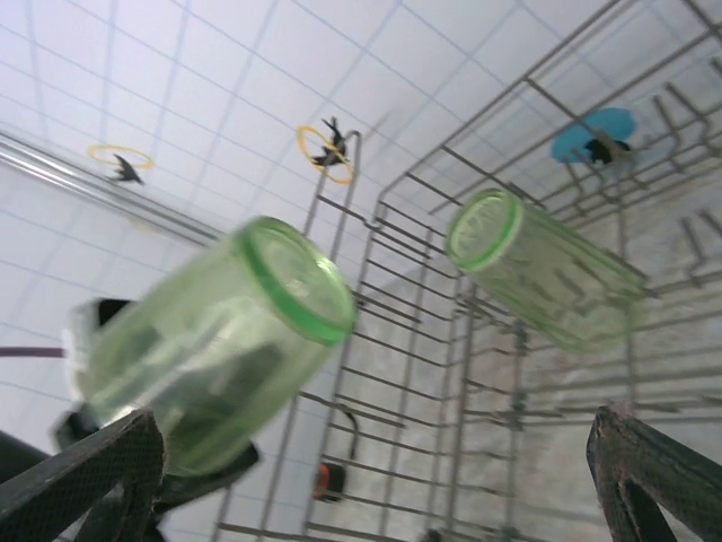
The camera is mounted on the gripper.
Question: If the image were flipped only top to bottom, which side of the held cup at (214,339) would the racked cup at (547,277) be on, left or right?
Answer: Right.

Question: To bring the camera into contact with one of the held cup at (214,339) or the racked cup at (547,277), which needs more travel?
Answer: The racked cup.

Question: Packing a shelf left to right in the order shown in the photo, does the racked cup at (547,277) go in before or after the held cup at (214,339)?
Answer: After.

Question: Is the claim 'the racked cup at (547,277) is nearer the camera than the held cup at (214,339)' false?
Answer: Yes.

